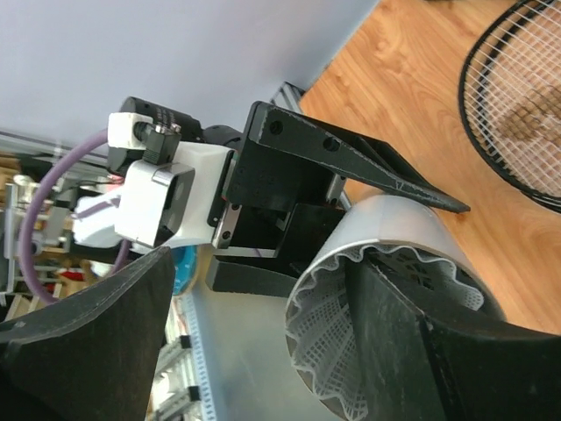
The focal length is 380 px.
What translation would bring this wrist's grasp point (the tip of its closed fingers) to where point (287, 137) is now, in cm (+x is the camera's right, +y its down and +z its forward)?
(1.9, -5.7, 5.7)

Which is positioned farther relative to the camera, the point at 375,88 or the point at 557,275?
the point at 375,88

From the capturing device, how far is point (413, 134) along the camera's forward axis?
49.6 cm

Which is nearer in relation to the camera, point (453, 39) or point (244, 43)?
point (453, 39)

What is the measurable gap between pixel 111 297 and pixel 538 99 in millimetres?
443

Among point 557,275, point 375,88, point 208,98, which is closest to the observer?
point 557,275

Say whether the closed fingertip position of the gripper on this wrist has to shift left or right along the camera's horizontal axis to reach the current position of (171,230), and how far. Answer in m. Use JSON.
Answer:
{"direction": "left", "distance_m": 0.046}

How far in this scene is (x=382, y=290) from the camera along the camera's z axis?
9.9 centimetres

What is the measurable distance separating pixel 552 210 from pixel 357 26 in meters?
0.42

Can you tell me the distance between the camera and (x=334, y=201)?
0.900ft

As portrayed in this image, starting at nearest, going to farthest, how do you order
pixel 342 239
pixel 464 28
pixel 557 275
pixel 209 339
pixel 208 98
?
pixel 342 239 → pixel 557 275 → pixel 464 28 → pixel 208 98 → pixel 209 339

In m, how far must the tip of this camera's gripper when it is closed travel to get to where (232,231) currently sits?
0.09

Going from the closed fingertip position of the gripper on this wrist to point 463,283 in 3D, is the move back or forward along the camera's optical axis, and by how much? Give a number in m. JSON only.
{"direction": "back", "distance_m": 0.031}

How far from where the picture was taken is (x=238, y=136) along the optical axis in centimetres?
29.7

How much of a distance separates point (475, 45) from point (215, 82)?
41.3cm

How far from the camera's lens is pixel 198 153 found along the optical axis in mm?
217

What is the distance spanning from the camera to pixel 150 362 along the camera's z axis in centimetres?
11.1

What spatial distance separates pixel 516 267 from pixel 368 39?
38.5 centimetres

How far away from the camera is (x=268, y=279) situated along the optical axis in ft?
0.76

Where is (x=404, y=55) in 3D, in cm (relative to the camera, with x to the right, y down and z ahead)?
(17.0, -21.4, 52.7)

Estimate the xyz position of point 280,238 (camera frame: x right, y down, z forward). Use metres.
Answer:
(0.000, 0.019, 0.259)

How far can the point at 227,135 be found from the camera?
29.9cm

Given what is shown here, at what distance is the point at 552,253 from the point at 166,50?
0.58m

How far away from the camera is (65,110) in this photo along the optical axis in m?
0.62

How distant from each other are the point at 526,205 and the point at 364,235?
34.0 centimetres

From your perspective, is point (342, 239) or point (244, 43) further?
point (244, 43)

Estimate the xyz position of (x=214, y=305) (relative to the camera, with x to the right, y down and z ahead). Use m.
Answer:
(-0.140, 0.200, 0.784)
